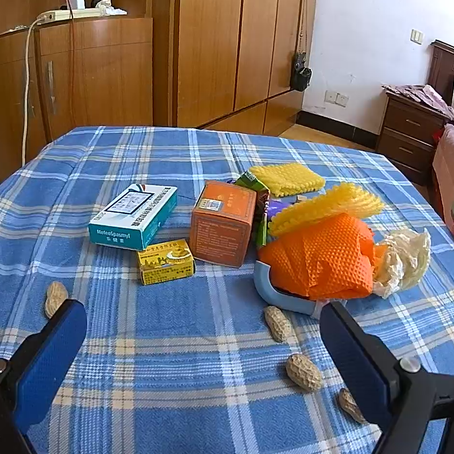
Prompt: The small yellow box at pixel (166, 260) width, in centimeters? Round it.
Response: 4 cm.

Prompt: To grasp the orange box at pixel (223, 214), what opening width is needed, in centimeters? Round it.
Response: 4 cm.

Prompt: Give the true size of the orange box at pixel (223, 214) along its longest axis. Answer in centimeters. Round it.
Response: 6 cm.

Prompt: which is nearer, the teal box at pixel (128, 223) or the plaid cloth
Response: The plaid cloth.

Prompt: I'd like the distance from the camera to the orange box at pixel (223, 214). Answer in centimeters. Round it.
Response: 21 cm.

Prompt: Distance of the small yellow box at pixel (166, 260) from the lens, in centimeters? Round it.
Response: 22 cm.

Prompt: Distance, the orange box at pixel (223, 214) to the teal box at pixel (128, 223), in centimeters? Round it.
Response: 7 cm.

